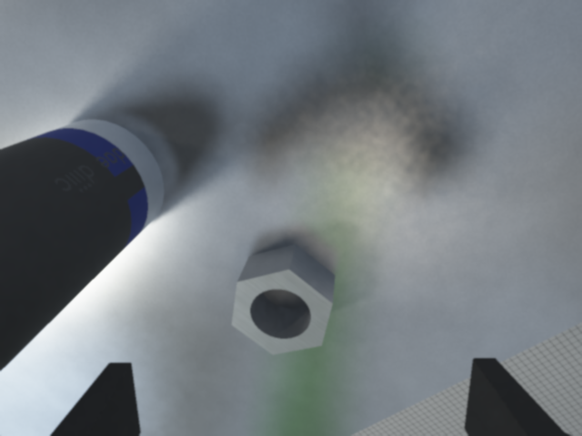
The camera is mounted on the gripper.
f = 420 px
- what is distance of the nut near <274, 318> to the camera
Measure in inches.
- 7.2 in
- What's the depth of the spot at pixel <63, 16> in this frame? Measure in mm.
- 150 mm
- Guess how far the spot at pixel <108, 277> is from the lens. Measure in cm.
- 19.9 cm
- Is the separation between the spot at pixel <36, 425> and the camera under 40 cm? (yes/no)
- yes
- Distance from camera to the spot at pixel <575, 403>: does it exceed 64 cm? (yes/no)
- yes
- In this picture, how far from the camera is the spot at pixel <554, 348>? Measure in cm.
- 116.3 cm
